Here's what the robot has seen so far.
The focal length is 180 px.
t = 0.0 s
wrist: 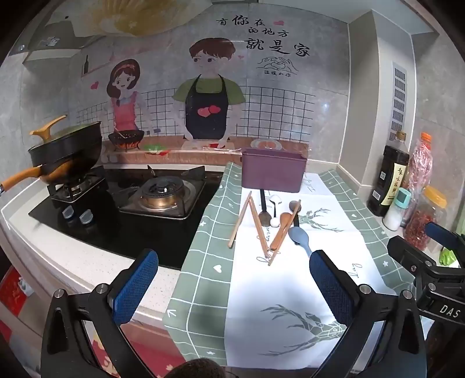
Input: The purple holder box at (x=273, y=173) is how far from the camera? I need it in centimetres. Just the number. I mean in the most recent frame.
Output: 50
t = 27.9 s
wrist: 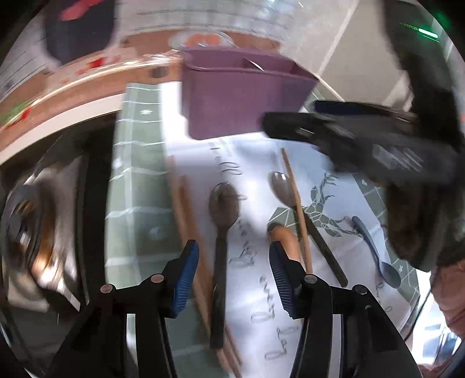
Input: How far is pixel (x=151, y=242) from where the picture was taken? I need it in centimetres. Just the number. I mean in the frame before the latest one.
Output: 32
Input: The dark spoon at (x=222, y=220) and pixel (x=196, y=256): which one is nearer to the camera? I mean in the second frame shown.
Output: pixel (x=196, y=256)
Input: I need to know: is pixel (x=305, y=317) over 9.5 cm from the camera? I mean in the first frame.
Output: yes
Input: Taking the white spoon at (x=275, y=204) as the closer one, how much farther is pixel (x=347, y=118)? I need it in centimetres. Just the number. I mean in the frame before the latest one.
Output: 7
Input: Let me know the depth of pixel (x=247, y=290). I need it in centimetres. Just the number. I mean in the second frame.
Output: 15
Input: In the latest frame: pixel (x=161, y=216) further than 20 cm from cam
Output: no
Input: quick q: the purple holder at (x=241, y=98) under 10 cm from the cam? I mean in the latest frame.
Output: no
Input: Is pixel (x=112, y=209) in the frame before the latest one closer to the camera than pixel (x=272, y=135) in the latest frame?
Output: no
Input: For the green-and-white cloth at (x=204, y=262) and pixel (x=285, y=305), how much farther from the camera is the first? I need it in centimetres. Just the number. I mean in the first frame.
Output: 6
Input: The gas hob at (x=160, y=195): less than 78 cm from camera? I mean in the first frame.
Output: yes
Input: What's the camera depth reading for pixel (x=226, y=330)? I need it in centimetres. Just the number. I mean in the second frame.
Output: 12
